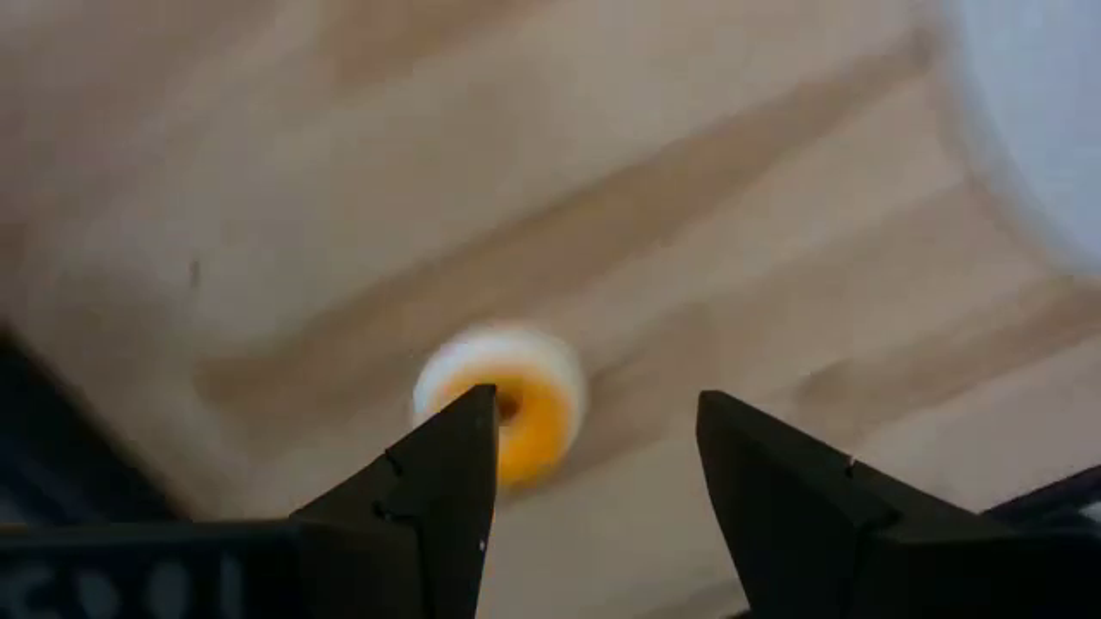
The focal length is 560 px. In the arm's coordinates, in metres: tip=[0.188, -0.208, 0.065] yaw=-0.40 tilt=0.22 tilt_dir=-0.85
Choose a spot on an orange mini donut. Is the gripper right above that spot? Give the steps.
Orange mini donut: pixel (510, 358)
Spot straight below the gripper: (541, 280)
Error right in the image ≈ -0.011 m
Error up in the image ≈ -0.024 m
Image right, in the arm's axes = (cos(yaw), sin(yaw)) = (cos(-0.40), sin(-0.40)) = (0.921, -0.389)
Image up, in the arm's axes = (-sin(yaw), cos(yaw)) = (0.389, 0.921)
Move = error right × image right + error up × image up = -0.011 × (0.921, -0.389) + (-0.024) × (0.389, 0.921) = (-0.019, -0.018) m
Target = tip + move = (0.188, -0.208) + (-0.019, -0.018) = (0.169, -0.226) m
Length of the move = √((-0.019)² + (-0.018)²) = 0.026 m
Lined up (within 0.02 m)? 0.026 ≥ 0.02, so no
